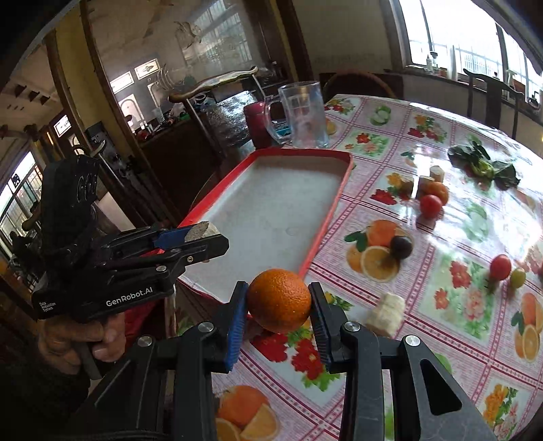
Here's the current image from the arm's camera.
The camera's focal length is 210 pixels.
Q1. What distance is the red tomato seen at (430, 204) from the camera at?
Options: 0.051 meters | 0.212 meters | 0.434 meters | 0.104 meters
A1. 0.212 meters

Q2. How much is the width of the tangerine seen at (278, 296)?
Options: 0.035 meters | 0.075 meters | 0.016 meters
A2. 0.035 meters

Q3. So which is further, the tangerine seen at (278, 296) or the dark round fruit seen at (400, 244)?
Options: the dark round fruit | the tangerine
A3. the dark round fruit

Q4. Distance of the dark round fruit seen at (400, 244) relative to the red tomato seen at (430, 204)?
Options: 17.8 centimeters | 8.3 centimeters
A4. 8.3 centimeters

